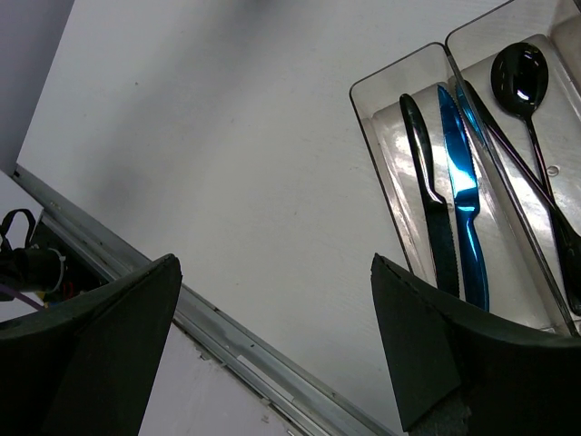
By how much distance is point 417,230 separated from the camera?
0.312 m

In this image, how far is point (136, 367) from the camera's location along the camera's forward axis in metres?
0.107

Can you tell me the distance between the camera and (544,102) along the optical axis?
27.9cm

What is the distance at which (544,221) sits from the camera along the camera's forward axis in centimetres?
27.0

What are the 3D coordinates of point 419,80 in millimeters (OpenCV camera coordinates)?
(119, -132, 327)

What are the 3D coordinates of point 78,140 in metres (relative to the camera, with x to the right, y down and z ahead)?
(-0.343, -0.134, 0.569)

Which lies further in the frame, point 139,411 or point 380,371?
point 380,371

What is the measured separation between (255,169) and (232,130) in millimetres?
62

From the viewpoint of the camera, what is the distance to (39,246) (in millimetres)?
563

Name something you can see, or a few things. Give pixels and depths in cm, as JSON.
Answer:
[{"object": "tray", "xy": [381, 136], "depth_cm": 33.7}]

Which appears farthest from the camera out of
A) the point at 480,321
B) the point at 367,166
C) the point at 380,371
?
the point at 367,166

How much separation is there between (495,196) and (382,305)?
0.683 feet

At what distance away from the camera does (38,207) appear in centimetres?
59.2

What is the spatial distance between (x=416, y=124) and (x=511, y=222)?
114 mm

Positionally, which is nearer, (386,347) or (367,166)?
(386,347)

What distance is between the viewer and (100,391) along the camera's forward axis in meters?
0.087

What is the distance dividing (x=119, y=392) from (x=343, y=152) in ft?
0.983

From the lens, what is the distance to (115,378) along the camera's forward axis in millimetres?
95
